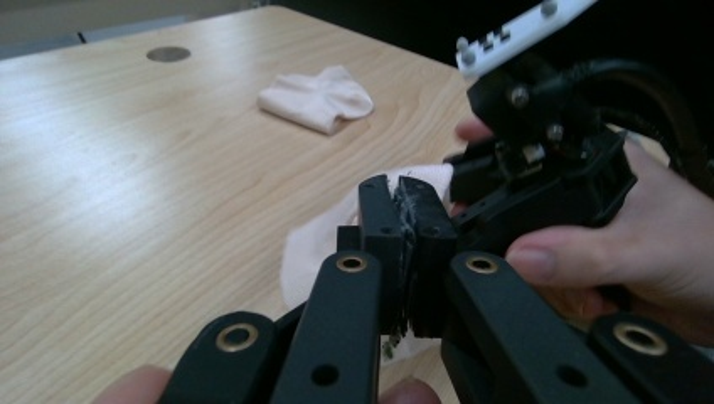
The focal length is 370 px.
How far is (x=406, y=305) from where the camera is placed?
3.52 inches

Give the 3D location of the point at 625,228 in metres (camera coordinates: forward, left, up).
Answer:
(0.129, -0.096, -0.009)

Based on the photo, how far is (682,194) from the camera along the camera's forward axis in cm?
14.6

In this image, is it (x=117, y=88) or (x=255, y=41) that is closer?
(x=117, y=88)

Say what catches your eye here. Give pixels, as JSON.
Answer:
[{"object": "cloth", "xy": [325, 234]}]

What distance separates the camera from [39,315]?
18.4 cm

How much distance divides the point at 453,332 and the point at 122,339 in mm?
174

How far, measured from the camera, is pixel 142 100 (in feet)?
1.15

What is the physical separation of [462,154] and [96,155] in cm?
27.3

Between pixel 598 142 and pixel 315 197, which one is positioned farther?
pixel 315 197

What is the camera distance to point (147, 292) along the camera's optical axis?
7.88 inches

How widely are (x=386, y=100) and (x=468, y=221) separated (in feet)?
0.88

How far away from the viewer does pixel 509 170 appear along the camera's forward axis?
0.16 metres

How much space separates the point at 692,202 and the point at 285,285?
0.19 meters

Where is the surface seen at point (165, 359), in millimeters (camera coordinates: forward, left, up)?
(175, 92, -76)

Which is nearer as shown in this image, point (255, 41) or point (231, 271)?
point (231, 271)

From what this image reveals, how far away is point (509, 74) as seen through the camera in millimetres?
141

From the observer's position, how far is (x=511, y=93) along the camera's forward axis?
5.52 inches
